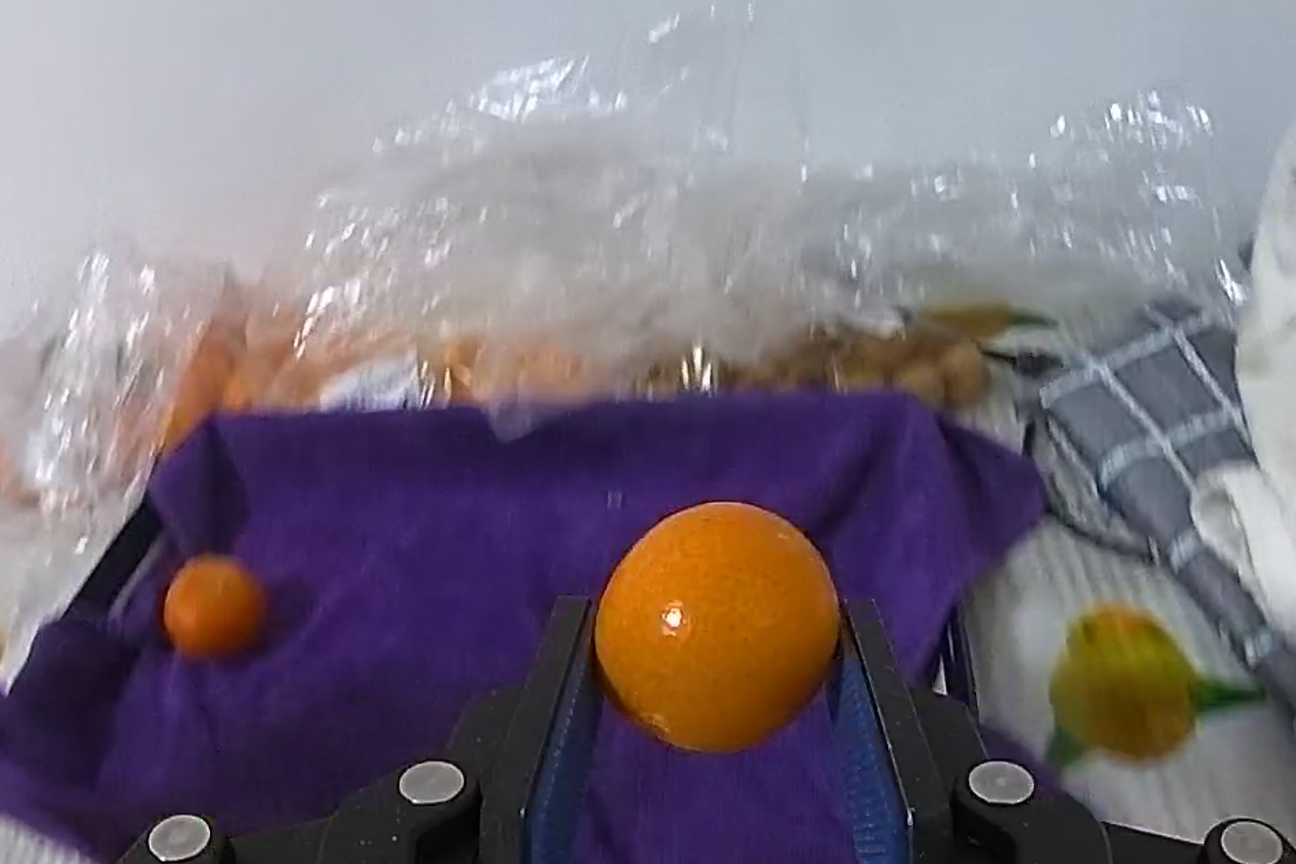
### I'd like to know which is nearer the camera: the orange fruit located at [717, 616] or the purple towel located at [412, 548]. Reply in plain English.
For the orange fruit located at [717, 616] versus the purple towel located at [412, 548], closer to the camera is the orange fruit.

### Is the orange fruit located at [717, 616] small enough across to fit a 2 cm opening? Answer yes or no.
no

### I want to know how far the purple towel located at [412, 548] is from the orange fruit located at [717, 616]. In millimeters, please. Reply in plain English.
The distance of the purple towel located at [412, 548] from the orange fruit located at [717, 616] is about 250 mm.

